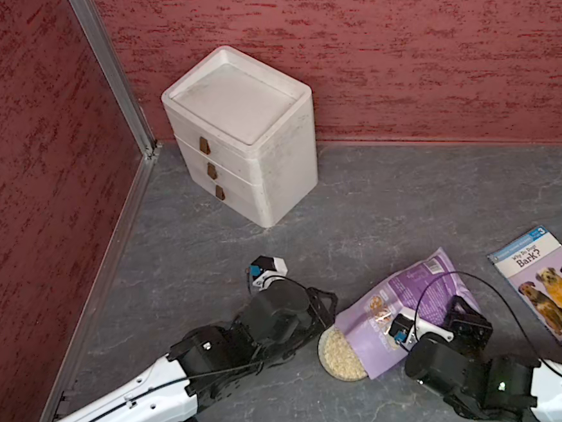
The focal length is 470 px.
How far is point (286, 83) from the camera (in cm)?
96.7
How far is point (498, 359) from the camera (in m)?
0.604
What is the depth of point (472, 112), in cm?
119.1
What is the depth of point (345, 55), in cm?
105.0
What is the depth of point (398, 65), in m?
1.078
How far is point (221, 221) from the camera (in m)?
1.072
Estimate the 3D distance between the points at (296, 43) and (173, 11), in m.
0.264
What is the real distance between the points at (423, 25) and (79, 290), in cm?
91.7
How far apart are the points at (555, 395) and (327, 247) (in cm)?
58.4
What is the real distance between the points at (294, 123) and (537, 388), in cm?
62.3
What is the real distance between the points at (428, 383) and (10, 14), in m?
0.869
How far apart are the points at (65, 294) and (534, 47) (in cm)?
111.4
